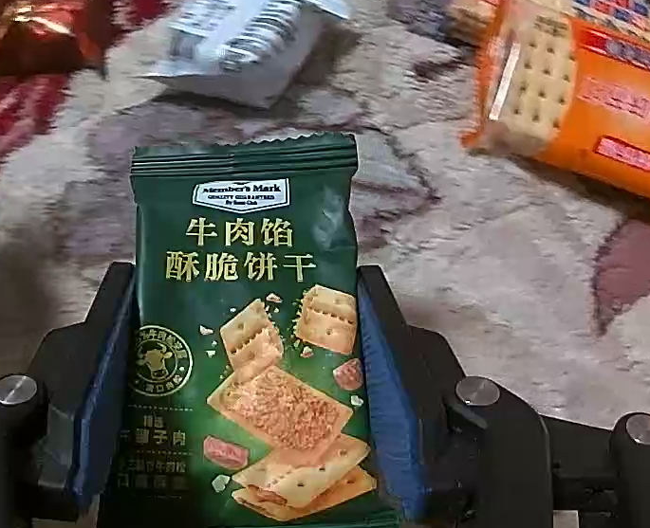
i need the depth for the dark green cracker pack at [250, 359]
About 4in

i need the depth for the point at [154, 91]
About 9in

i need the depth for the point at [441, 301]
About 7in

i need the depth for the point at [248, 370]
About 4in

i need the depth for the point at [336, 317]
About 4in

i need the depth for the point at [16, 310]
About 7in

